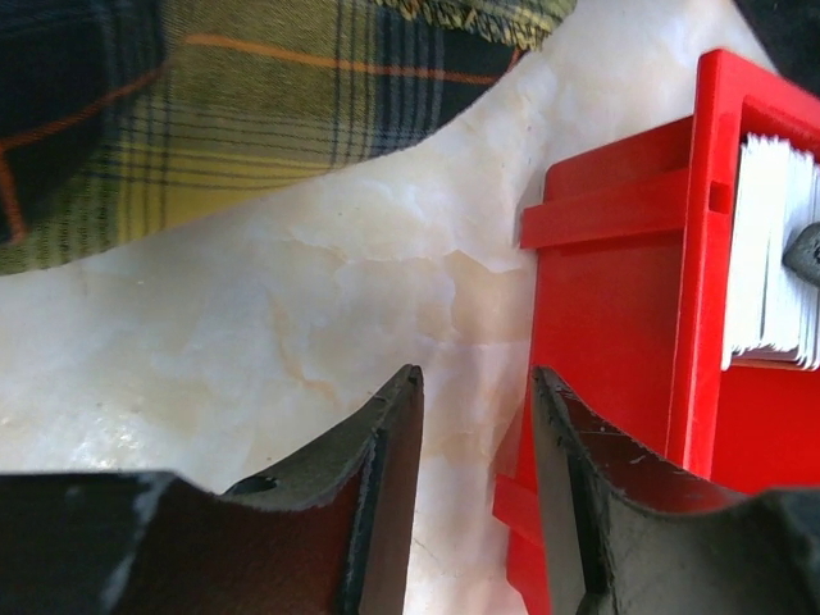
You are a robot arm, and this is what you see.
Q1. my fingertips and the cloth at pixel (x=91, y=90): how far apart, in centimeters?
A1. 10.3

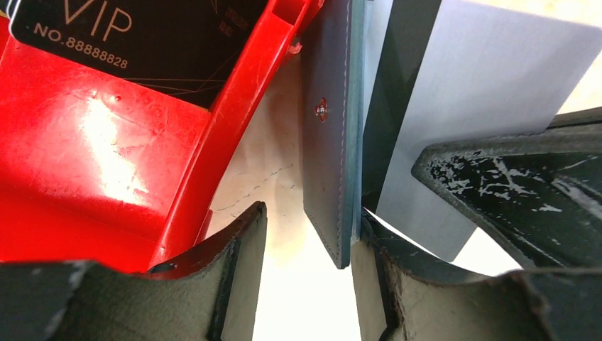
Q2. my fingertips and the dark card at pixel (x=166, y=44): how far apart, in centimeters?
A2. 9.1

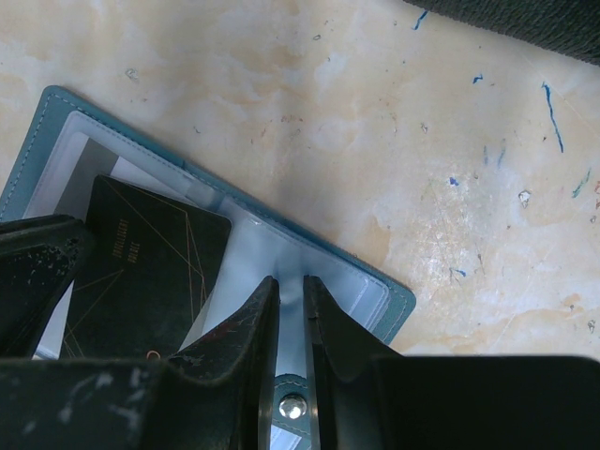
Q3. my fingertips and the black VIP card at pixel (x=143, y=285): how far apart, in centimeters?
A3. 5.7

